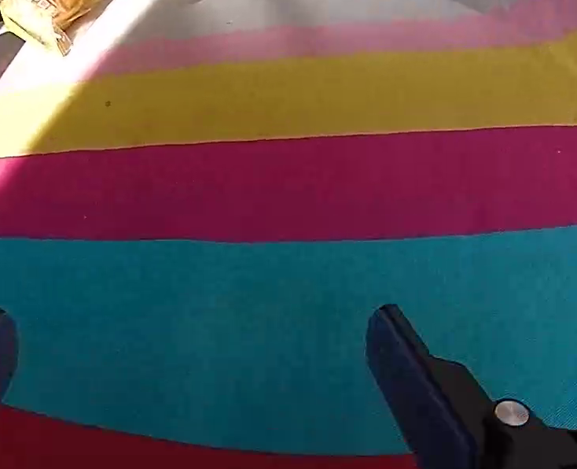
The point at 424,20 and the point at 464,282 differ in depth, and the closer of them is the point at 464,282.
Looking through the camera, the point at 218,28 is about 21.0cm away.
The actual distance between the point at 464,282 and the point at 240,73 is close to 12.1cm.
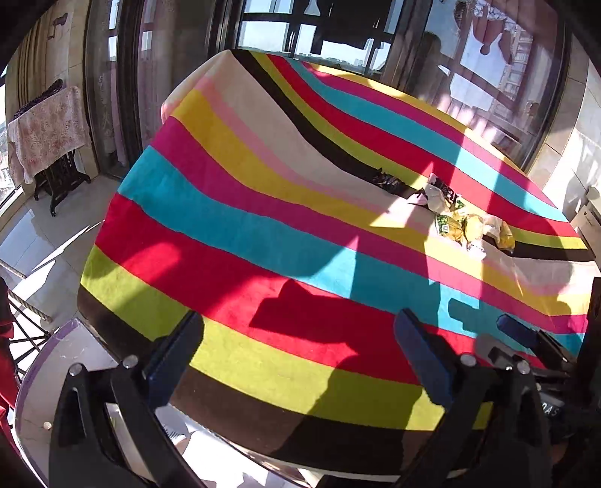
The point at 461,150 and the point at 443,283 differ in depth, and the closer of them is the point at 443,283.
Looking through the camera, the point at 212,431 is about 11.9cm away.
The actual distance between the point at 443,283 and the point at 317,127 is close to 31.4cm.
